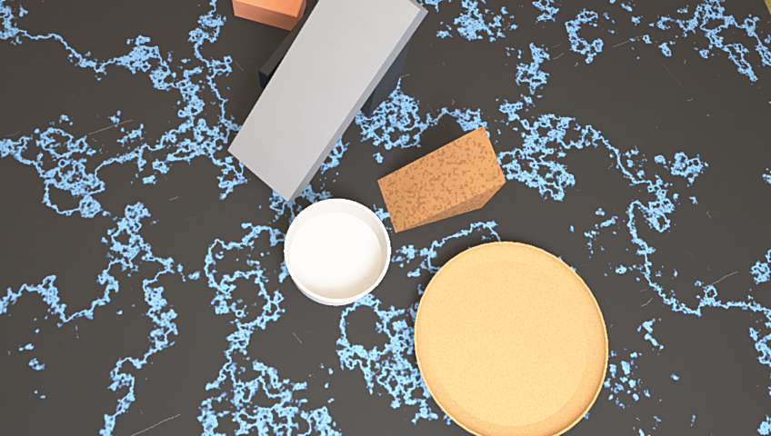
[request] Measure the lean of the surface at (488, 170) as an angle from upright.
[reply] 50 degrees
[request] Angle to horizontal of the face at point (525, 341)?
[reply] 0 degrees
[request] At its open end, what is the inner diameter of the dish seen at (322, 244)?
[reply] 8.8 cm
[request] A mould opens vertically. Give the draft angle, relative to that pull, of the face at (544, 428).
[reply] 58 degrees
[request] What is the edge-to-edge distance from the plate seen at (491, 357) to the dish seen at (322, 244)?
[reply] 4.1 cm
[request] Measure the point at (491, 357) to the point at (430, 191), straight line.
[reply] 16.2 cm
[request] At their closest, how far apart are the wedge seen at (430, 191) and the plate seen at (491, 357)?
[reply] 3.7 cm
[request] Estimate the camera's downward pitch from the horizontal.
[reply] 72 degrees
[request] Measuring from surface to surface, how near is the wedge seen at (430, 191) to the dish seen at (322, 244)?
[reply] 1.8 cm
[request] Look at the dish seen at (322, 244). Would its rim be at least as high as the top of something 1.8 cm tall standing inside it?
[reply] Yes
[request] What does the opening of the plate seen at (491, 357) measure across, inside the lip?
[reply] 17.7 cm
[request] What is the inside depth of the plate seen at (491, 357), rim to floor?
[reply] 1.2 cm
